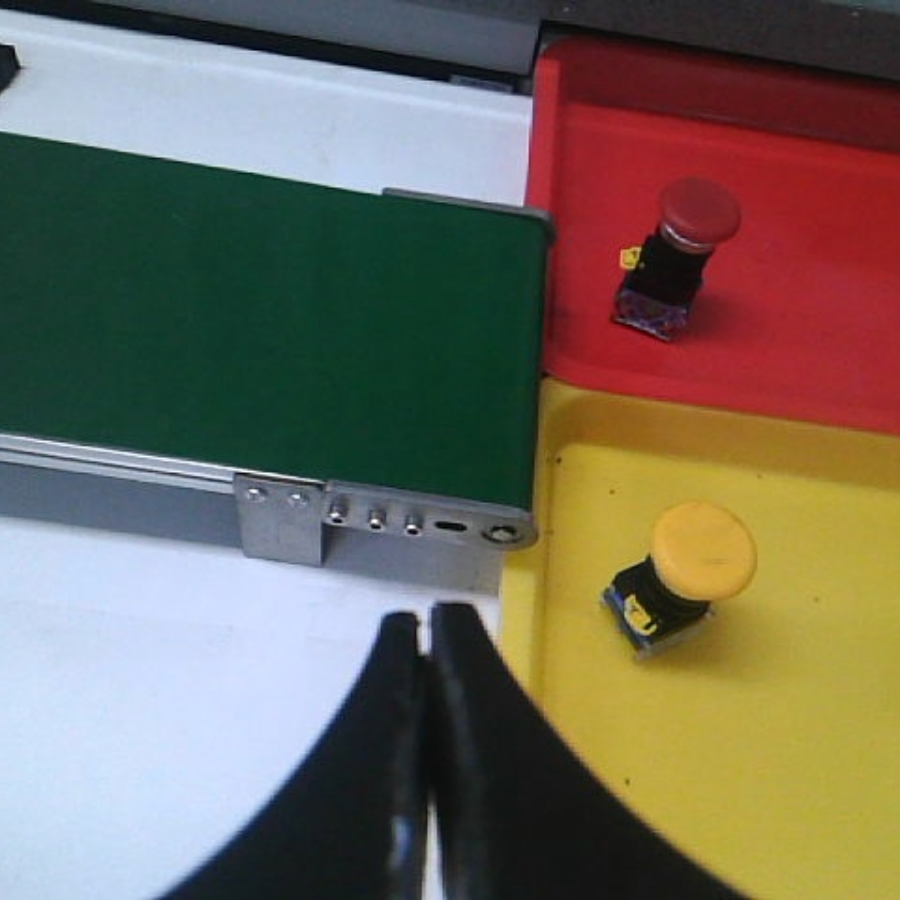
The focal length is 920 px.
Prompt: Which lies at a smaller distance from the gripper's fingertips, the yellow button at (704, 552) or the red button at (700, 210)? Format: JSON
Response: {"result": "yellow button"}

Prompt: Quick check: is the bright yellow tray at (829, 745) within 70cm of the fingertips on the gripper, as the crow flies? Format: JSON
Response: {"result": true}

